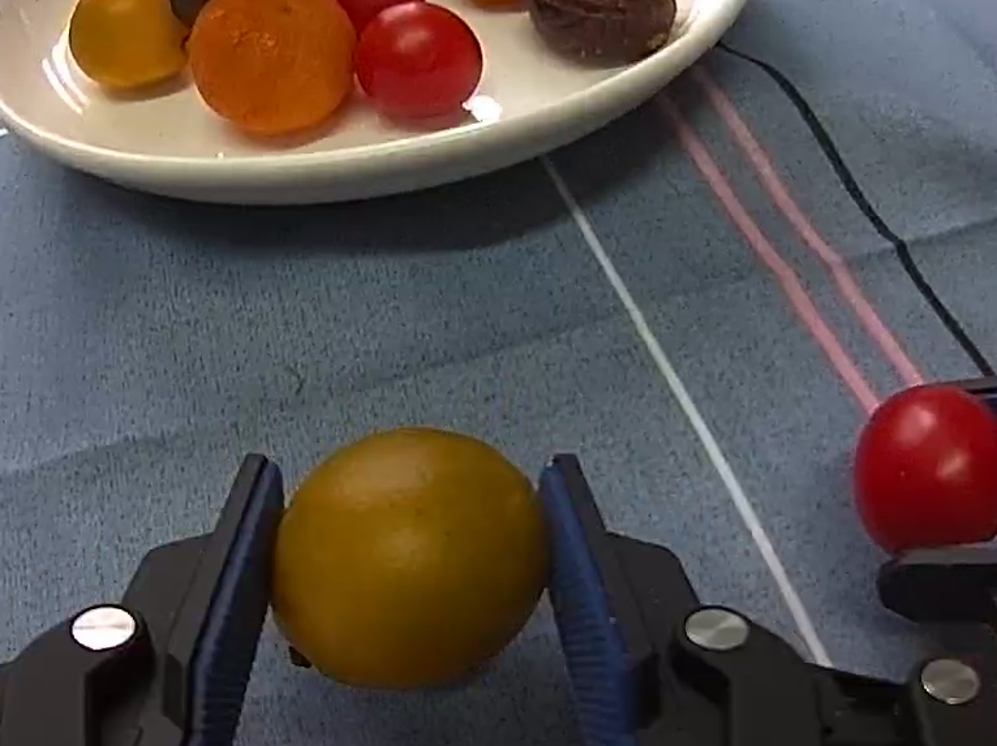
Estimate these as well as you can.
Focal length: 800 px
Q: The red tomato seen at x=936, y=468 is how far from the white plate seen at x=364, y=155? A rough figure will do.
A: 0.12 metres
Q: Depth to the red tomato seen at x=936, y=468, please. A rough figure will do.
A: 0.10 metres
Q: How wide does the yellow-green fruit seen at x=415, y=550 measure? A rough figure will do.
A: 0.04 metres
